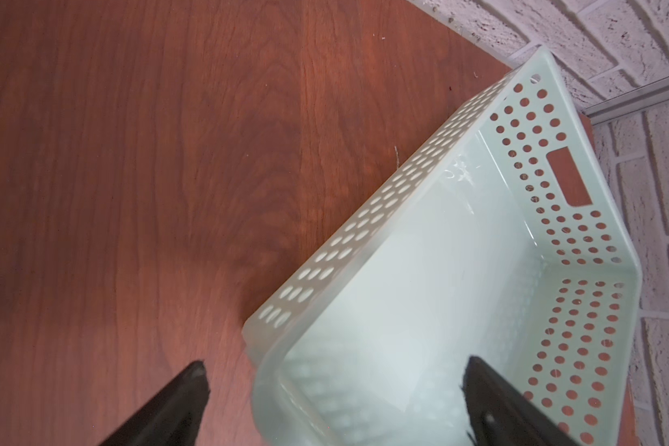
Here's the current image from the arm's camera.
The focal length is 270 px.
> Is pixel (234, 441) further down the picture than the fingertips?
Yes.
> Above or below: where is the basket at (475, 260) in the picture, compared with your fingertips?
The basket at (475, 260) appears above the fingertips in the picture.
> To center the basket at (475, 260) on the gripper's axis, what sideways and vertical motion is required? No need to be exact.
The gripper should go 0.14 metres to the right and 0.08 metres down.
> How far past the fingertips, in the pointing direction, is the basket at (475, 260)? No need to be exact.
I'd say 0.16 metres.
